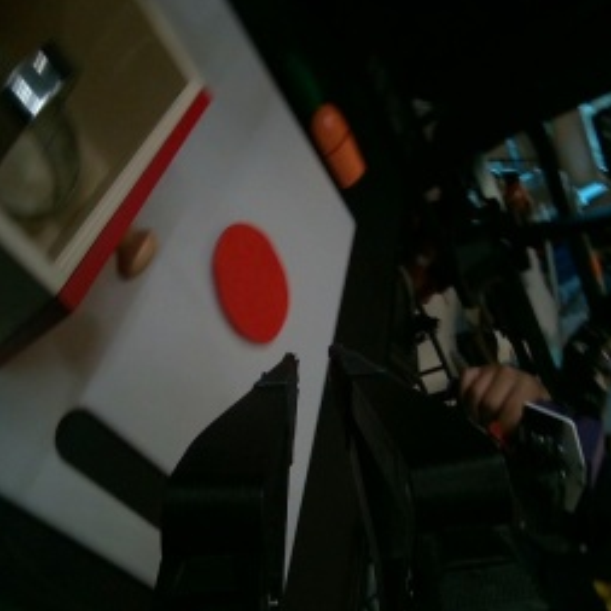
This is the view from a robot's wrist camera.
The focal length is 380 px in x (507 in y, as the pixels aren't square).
8 centimetres — is the spot at (61, 269) closer than that to the camera? Reply YES or NO.
NO
For my depth test, please say which of the spot at (365, 380) and the spot at (406, 491) is the farther object.
The spot at (365, 380)
What is the distance between the camera and the spot at (476, 542)?
About 7.1 centimetres
22 centimetres — is the spot at (397, 592) closer than that to the camera? Reply YES or NO.
YES
